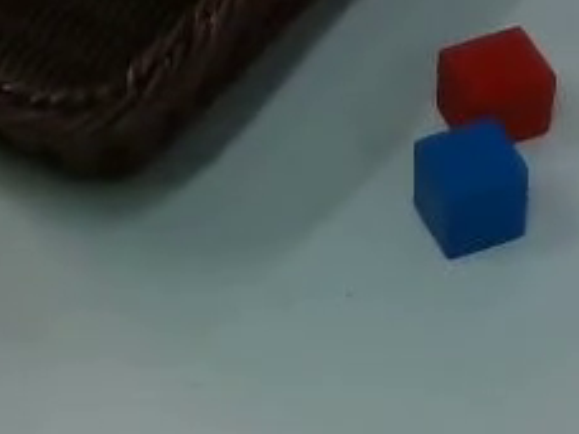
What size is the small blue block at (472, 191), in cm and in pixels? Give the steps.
Physical size ≈ 3.9 cm
Edge pixels: (454, 131), (489, 245)
Size in pixels = √((489 - 454)² + (245 - 131)²) = 119 px
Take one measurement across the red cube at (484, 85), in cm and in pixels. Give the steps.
Physical size ≈ 3.8 cm
Edge pixels: (438, 85), (554, 85)
Size in pixels = 554 - 438 = 116 px
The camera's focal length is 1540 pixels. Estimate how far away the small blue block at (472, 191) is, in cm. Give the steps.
Depth = focal length × physical size / size in pixels = 1540 × 3.9 / 119 = 50.5 cm
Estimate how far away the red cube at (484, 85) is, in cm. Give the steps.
Depth = focal length × physical size / size in pixels = 1540 × 3.8 / 116 = 50.4 cm
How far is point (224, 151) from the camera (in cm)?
55.6
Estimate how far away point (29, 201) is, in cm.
55.2
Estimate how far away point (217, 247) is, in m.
0.525
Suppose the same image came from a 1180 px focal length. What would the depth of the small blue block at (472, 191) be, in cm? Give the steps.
Depth = focal length × physical size / size in pixels = 1180 × 3.9 / 119 = 38.7 cm
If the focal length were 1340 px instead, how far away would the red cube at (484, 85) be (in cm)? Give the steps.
Depth = focal length × physical size / size in pixels = 1340 × 3.8 / 116 = 43.9 cm
